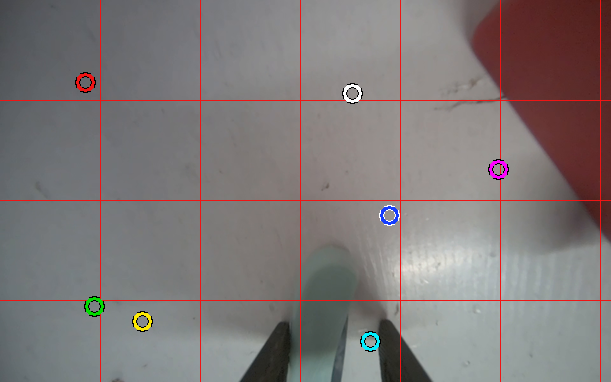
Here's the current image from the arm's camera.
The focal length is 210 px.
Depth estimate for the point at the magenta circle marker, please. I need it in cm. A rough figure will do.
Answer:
7 cm
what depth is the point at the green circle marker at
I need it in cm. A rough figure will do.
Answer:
9 cm
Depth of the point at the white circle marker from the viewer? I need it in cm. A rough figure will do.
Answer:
7 cm
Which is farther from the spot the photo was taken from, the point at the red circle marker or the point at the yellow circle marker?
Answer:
The point at the yellow circle marker
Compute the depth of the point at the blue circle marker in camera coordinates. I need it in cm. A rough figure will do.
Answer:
8 cm
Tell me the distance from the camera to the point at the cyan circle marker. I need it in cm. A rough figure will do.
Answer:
9 cm
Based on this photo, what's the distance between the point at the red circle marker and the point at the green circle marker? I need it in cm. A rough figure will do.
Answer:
8 cm
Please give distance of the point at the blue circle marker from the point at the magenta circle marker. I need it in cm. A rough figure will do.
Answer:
4 cm
